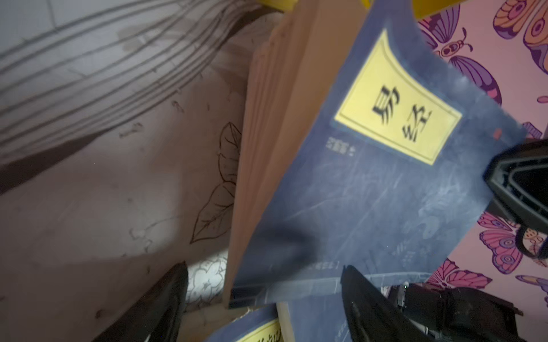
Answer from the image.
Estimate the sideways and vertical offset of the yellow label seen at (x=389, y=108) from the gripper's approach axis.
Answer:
Right 55 mm, up 72 mm
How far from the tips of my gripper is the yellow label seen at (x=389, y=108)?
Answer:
93 mm
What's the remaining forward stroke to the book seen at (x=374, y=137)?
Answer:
19 mm
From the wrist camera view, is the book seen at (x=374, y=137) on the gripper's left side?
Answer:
Nope
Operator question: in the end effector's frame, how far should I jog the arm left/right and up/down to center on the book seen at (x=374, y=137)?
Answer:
Right 50 mm, up 61 mm
